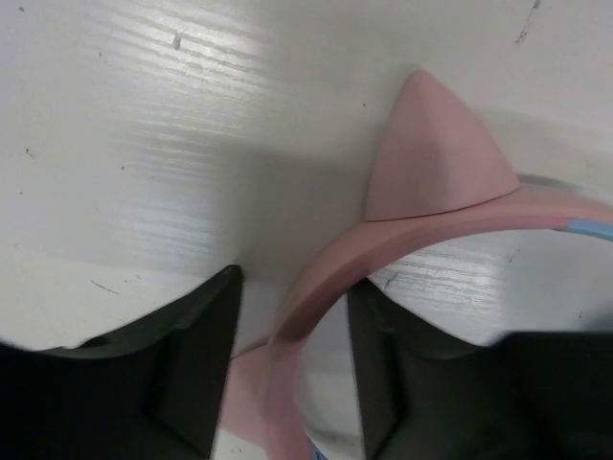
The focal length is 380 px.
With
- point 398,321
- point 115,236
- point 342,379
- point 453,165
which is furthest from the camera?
point 342,379

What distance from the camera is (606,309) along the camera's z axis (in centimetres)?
16.3

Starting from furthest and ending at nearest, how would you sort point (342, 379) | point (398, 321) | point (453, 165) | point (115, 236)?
point (342, 379)
point (115, 236)
point (453, 165)
point (398, 321)

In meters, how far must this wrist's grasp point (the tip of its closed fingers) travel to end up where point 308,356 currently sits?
0.044

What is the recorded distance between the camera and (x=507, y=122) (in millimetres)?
128

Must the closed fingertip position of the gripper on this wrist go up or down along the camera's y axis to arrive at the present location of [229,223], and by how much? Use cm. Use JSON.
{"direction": "up", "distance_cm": 2.0}

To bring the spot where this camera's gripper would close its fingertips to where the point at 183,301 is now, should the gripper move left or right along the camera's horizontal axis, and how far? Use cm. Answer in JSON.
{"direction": "left", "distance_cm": 2.9}

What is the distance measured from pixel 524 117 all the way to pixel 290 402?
0.461ft

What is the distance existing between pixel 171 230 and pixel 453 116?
0.106 meters

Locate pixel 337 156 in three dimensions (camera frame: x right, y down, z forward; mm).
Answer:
(11, -27, 131)

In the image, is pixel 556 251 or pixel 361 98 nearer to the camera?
pixel 361 98

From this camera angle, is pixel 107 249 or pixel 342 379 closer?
pixel 107 249

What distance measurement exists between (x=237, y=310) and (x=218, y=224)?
34 mm

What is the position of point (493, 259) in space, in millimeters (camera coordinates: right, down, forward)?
(76, 10, 151)

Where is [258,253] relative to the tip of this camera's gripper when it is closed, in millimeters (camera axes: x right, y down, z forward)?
(-13, -9, -3)

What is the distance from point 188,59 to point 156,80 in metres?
0.012

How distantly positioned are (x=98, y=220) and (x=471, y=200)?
0.433 ft

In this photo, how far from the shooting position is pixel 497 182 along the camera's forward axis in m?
0.122

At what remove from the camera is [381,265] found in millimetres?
124

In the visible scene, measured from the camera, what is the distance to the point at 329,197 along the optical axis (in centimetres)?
13.8

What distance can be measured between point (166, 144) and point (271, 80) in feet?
0.137

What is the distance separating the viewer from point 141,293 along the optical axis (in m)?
0.152

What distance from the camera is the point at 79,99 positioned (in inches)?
4.75

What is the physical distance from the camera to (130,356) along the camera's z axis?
0.206 feet

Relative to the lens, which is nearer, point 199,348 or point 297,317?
point 199,348

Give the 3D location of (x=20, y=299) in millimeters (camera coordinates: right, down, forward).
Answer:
(-117, 27, 152)

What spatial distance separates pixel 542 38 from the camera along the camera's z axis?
11.7 centimetres
